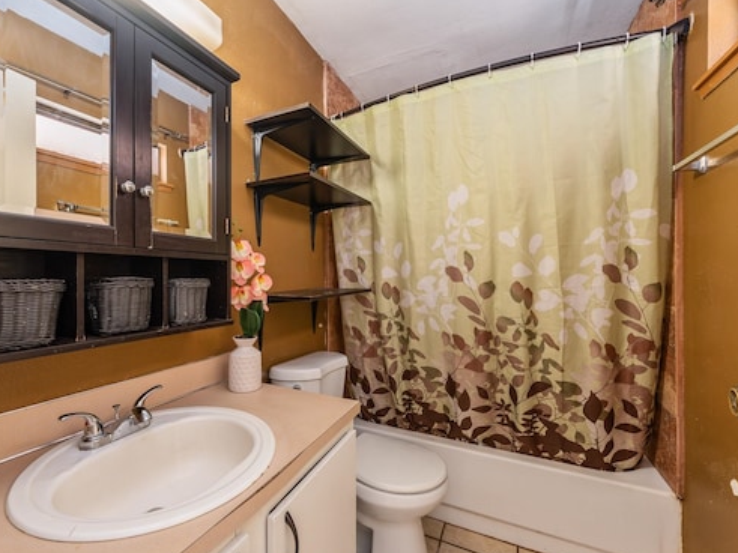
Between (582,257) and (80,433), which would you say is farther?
(582,257)

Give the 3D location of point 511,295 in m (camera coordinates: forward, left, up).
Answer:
(1.56, -0.60, -0.09)

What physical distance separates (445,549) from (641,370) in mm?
1090

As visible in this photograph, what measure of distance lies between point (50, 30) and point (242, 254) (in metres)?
0.66

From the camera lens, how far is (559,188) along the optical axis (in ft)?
4.94

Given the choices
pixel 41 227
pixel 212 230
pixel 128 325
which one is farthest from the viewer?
pixel 212 230

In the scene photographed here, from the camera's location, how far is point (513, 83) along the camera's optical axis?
5.10ft

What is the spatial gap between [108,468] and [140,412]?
0.13 m

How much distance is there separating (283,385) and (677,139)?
176cm

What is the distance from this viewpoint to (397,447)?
1496 millimetres

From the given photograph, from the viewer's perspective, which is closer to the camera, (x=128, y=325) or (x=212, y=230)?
(x=128, y=325)

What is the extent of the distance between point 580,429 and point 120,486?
5.39 ft

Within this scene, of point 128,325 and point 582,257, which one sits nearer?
point 128,325

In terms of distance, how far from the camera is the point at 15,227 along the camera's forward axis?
1.85ft

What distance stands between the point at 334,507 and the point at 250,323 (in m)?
0.62

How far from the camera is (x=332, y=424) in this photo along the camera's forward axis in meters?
0.91

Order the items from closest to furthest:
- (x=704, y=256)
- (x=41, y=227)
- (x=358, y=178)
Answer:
(x=41, y=227), (x=704, y=256), (x=358, y=178)

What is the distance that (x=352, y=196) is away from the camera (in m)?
1.66

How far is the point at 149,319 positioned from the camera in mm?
809

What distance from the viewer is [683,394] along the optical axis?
4.42 ft

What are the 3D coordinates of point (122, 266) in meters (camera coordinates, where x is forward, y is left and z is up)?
(0.88, 0.67, 0.03)

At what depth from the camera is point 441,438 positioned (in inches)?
67.4

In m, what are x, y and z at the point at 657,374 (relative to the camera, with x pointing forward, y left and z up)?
(1.42, -1.10, -0.38)
